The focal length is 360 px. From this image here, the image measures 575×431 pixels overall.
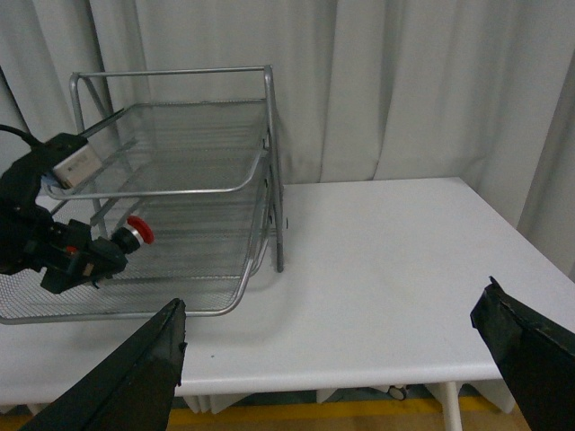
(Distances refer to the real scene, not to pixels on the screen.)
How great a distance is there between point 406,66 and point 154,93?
0.449 metres

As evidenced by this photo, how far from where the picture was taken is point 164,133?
0.638m

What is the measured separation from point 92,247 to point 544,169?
77.8cm

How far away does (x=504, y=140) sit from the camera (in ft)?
2.162

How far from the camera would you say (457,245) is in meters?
0.561

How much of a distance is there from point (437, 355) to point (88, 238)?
37.0 cm

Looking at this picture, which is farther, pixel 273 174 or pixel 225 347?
pixel 273 174

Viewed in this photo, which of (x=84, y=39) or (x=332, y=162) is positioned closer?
(x=84, y=39)

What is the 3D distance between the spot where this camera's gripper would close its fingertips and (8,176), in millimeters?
285

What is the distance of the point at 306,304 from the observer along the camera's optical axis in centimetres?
45.9

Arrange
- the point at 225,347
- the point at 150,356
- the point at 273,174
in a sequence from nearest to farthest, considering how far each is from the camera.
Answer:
the point at 150,356, the point at 225,347, the point at 273,174

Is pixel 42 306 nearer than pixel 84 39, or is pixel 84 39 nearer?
pixel 42 306

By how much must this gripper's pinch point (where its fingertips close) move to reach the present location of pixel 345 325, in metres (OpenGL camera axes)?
(0.061, -0.104, -0.326)

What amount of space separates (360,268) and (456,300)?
0.132 metres

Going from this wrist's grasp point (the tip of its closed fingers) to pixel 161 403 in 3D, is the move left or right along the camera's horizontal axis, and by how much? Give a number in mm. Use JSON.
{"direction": "left", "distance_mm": 38}

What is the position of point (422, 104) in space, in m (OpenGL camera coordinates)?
(0.247, 0.211, -0.652)

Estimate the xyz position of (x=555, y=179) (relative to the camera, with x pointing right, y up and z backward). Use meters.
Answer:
(0.513, 0.078, -0.678)

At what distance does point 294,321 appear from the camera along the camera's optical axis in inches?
17.14

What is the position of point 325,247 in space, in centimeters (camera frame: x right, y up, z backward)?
(5.9, -4.3, -56.3)

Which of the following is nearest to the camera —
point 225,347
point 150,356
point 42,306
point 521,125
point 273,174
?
point 150,356

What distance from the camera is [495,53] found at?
2.003ft

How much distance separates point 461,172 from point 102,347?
71.2 cm

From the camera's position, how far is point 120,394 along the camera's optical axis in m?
0.068

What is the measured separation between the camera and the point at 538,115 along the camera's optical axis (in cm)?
60.4

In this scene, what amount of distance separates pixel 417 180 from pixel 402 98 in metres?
0.191

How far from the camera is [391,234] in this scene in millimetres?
589

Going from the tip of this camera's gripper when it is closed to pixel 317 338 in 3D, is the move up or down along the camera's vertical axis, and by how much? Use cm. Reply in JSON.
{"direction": "down", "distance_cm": 11.4}
